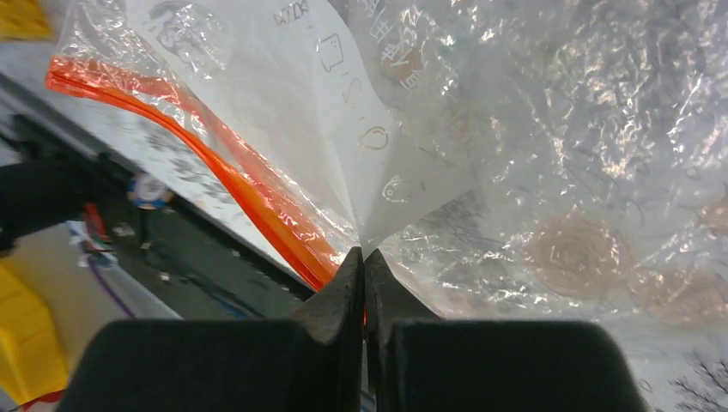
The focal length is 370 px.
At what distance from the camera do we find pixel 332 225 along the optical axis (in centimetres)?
22.1

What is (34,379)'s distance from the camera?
573 mm

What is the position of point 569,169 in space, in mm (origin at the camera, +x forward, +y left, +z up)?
(152, -83, 17)

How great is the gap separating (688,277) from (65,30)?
0.42 metres

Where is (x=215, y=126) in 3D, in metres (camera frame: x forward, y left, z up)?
(0.237, 0.097, 0.054)

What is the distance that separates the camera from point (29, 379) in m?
0.56

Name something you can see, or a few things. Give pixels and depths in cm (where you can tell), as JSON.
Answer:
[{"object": "zipper", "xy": [257, 202]}, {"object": "bag", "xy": [532, 154], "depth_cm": 15.7}]

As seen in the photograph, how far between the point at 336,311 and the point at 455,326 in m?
0.05

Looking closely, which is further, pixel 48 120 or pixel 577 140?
pixel 48 120

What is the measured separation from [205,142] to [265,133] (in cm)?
5.3

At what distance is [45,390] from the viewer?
1.962 feet

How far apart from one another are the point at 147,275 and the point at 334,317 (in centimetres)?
35.6

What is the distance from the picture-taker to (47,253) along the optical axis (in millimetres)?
489

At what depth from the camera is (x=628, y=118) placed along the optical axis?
0.446 ft

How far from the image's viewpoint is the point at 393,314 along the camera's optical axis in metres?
0.08

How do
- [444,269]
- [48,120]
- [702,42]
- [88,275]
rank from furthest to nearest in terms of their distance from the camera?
[88,275], [48,120], [444,269], [702,42]

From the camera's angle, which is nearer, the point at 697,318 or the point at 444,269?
the point at 697,318

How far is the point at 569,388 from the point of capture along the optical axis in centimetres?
3.0
